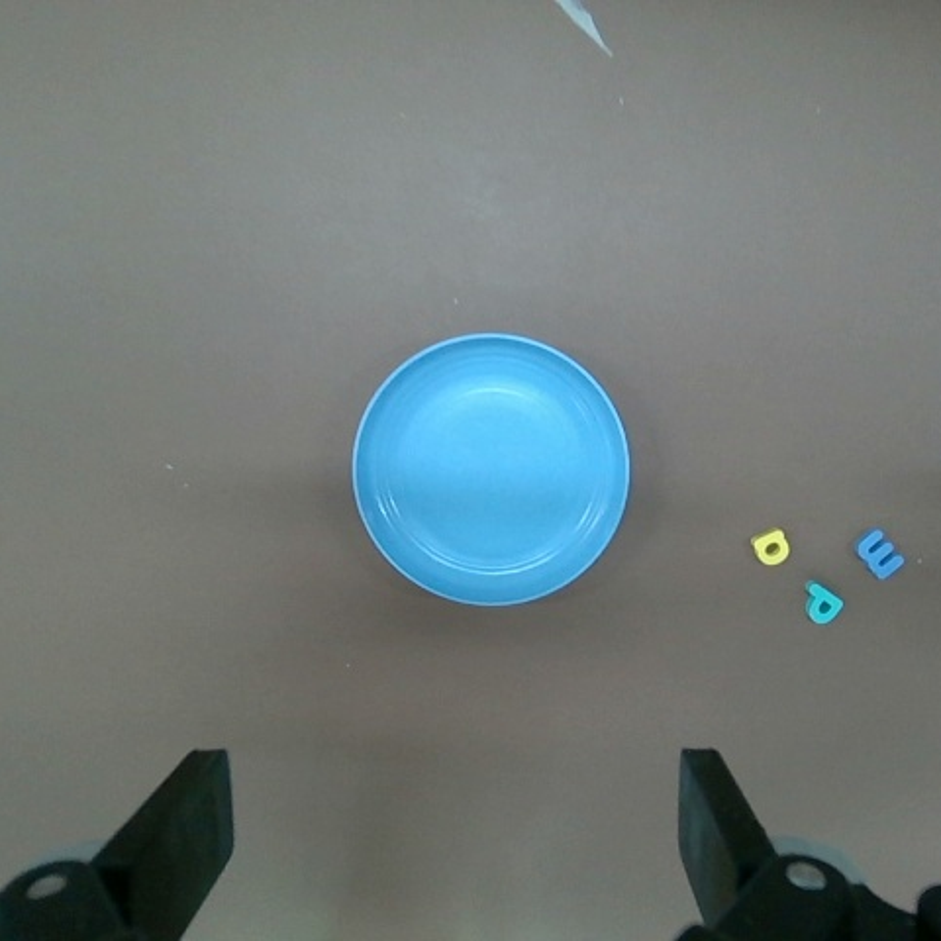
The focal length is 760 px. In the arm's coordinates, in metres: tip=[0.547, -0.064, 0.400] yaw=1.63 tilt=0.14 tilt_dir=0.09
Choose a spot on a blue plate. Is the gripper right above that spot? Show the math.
Blue plate: at (489, 459)
Spot straight below the gripper: (489, 440)
Error right in the picture ≈ 0.000 m
Error up in the picture ≈ -0.014 m
Picture right, in the arm's axes = (cos(yaw), sin(yaw)) = (cos(1.63), sin(1.63)) = (-0.059, 0.998)
Picture up, in the arm's axes = (-sin(yaw), cos(yaw)) = (-0.998, -0.059)
Move = error right × picture right + error up × picture up = 0.000 × (-0.059, 0.998) + (-0.014) × (-0.998, -0.059) = (0.014, 0.001) m
Target = tip + move = (0.547, -0.064) + (0.014, 0.001) = (0.561, -0.063) m
Distance to move = √(0.014² + 0.001²) = 0.014 m
Lined up (within 0.02 m)? 0.014 < 0.02, so yes
